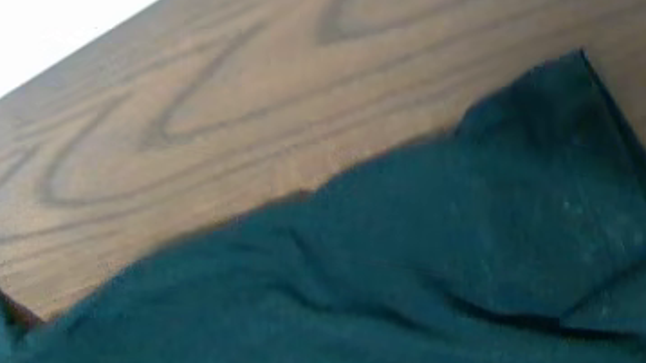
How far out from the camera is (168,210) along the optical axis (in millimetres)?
365

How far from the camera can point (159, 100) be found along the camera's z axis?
0.396 m

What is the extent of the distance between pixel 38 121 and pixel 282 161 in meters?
0.230

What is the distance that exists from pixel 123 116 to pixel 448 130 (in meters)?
0.232

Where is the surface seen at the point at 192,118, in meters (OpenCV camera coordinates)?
(-0.083, -0.039, 0.377)

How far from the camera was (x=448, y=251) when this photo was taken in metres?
0.273

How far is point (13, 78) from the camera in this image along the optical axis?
47.1 centimetres

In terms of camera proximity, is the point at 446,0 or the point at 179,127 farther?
the point at 179,127

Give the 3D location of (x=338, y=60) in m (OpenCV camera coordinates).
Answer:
(0.008, -0.067, 0.336)

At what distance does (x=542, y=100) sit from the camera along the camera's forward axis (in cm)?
26.8

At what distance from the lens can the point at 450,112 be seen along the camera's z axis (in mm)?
296

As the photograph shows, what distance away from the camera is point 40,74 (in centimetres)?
46.8

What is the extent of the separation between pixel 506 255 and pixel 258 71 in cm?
18.6

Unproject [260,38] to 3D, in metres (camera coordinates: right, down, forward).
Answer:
(-0.038, -0.086, 0.368)

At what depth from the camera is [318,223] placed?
1.015ft

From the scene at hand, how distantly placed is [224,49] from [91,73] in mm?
124

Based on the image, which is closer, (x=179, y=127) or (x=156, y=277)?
(x=156, y=277)

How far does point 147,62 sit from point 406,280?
0.808 feet

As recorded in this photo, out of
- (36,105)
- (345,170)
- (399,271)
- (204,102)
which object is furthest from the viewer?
(36,105)

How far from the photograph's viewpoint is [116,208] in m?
0.387

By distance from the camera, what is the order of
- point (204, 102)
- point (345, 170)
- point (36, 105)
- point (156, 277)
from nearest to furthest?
point (345, 170), point (156, 277), point (204, 102), point (36, 105)

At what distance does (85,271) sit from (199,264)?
99 mm

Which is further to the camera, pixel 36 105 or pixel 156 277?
pixel 36 105
